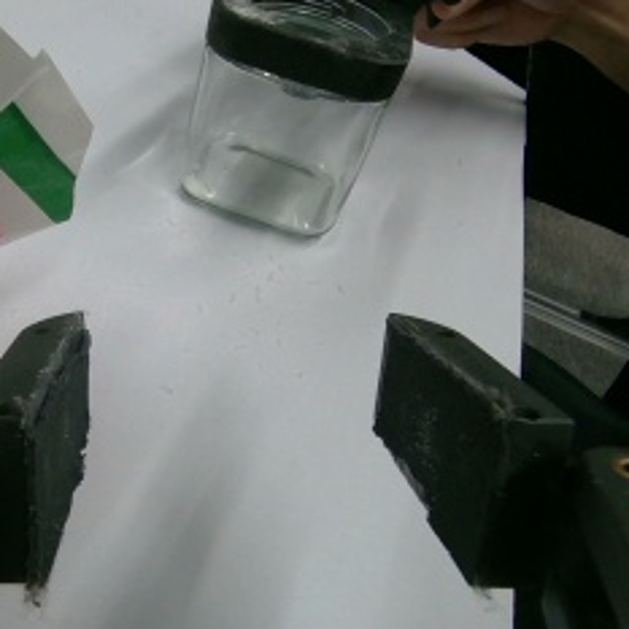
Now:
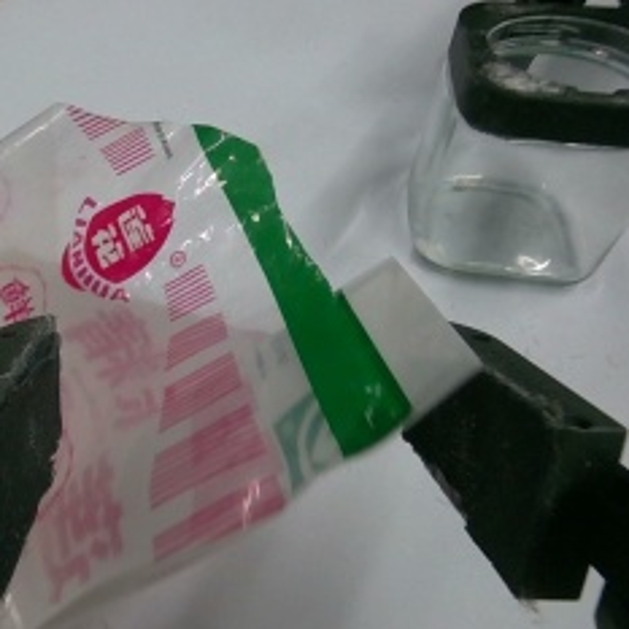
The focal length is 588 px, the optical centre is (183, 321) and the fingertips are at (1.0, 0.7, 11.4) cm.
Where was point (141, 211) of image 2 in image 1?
out of view
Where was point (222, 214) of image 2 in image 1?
out of view
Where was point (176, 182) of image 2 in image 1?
out of view
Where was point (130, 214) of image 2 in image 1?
out of view
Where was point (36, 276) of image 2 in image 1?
out of view
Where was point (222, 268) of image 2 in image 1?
out of view
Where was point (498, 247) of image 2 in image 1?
[260, 198]
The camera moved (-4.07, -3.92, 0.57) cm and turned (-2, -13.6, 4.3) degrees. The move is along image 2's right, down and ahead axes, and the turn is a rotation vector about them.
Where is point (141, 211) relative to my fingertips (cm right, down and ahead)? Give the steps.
Match in image 1: out of view, so can't triangulate
Depth ≈ 12.9 cm
Right of the camera = (x − centre x) × depth / focal length = (141 − 183) × 12.9 / 588 = -0.9 cm
Down from the camera = (y − centre y) × depth / focal length = (211 − 321) × 12.9 / 588 = -2.4 cm
Offset = (right, down, depth) − fingertips = (-0.9, -2.4, 12.9) − (1.0, 0.7, 11.4) = (-1.9, -3.1, 1.5) cm
Would the fingertips close on that exact spot? no
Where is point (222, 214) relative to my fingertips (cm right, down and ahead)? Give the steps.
Match in image 1: out of view, so can't triangulate
Depth ≈ 12.4 cm
Right of the camera = (x − centre x) × depth / focal length = (222 − 183) × 12.4 / 588 = 0.8 cm
Down from the camera = (y − centre y) × depth / focal length = (214 − 321) × 12.4 / 588 = -2.3 cm
Offset = (right, down, depth) − fingertips = (0.8, -2.3, 12.4) − (1.0, 0.7, 11.4) = (-0.2, -3.0, 1.0) cm
Would the fingertips close on that exact spot? no
